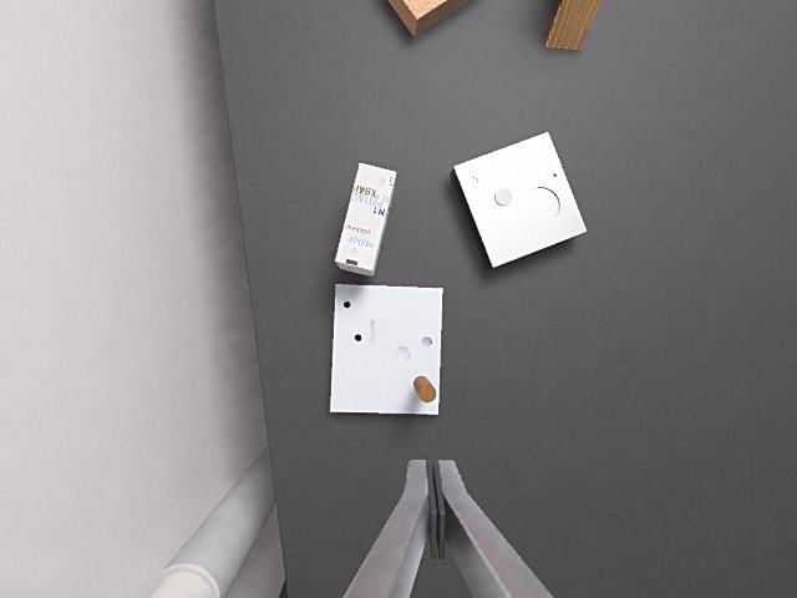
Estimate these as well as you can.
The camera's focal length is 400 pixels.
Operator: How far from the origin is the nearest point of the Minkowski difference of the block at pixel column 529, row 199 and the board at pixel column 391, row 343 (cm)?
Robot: About 6.8 cm.
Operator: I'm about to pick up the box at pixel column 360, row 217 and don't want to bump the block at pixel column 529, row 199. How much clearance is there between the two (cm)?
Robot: About 8.0 cm.
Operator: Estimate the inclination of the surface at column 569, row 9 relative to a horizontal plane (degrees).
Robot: About 60 deg.
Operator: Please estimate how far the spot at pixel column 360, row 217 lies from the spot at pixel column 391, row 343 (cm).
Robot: About 16.7 cm.
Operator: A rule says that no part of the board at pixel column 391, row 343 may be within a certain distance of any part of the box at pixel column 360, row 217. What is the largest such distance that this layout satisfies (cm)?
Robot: About 1.3 cm.
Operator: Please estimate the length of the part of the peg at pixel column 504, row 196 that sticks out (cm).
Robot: About 0.6 cm.
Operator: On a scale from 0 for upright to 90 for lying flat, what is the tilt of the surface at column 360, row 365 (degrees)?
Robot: About 90 deg.
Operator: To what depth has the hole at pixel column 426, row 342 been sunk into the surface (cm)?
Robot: About 0.8 cm.
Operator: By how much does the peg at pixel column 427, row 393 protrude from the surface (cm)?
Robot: About 6.6 cm.
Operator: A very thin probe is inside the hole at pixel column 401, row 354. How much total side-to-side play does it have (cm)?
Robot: About 2.2 cm.
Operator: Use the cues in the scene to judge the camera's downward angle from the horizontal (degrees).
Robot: About 86 deg.
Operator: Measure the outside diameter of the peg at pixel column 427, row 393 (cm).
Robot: About 2.1 cm.
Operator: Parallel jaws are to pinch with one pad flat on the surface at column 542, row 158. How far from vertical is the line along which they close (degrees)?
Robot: About 0 deg.
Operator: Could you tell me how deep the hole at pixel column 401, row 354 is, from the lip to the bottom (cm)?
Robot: About 0.4 cm.
